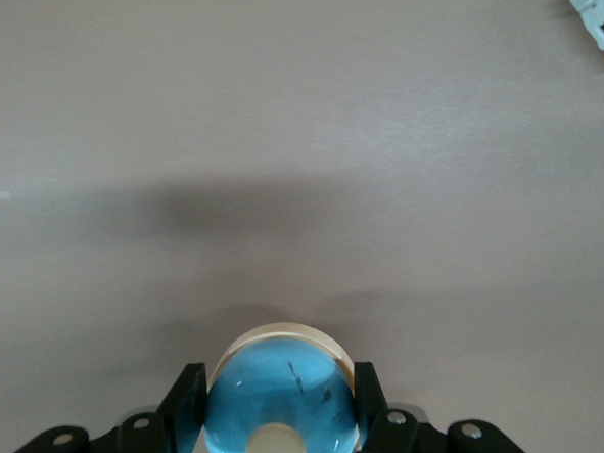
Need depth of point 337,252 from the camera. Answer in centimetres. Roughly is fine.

Point 337,252 sits about 20 centimetres away.

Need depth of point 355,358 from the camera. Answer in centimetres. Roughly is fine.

Point 355,358 sits about 21 centimetres away.

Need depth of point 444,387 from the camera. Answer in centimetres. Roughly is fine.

Point 444,387 sits about 21 centimetres away.

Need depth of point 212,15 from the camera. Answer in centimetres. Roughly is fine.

Point 212,15 sits about 19 centimetres away.

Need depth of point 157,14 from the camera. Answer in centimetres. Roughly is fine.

Point 157,14 sits about 19 centimetres away.

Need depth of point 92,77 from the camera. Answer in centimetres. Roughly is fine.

Point 92,77 sits about 20 centimetres away.

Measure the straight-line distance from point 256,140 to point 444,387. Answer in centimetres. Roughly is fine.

17 centimetres or so.

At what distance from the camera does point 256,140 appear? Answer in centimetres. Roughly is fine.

It's about 20 centimetres away.

